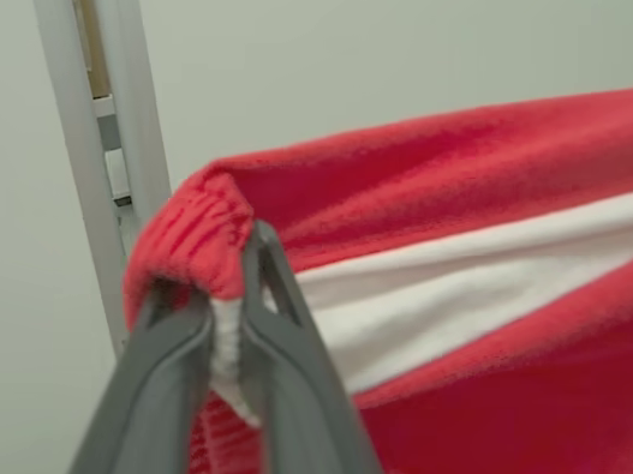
Question: What is the distance between point (81, 228) and point (48, 102), measured point to point? [metres] A rough figure will do. Just the number.
Answer: 0.12

Question: Is distance camera to point (290, 39) smaller than 1.1 metres? Yes or no?
Answer: Yes.

Question: Estimate how far from the lens point (526, 40) is. [metres] A rough figure will do. Just the number.
Answer: 0.75

